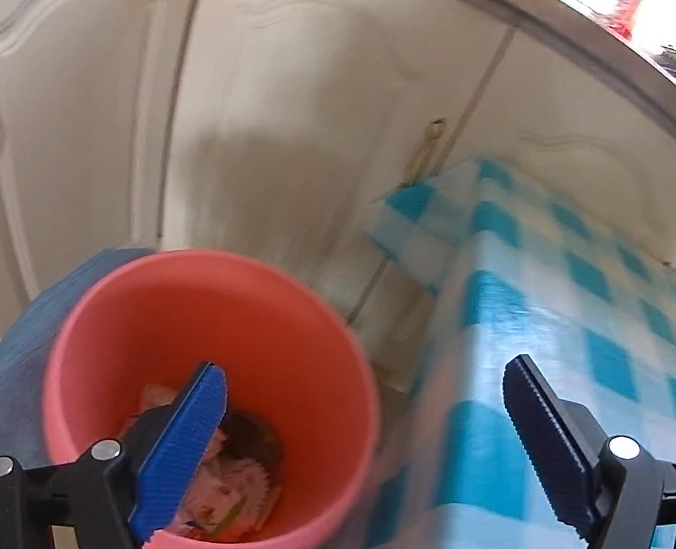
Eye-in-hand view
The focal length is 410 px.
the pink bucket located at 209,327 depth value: 34.4 centimetres
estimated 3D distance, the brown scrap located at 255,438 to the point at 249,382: 6.4 centimetres
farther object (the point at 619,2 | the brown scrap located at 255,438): the point at 619,2
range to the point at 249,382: 39.5 centimetres
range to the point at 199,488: 33.6 centimetres
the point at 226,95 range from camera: 55.8 centimetres
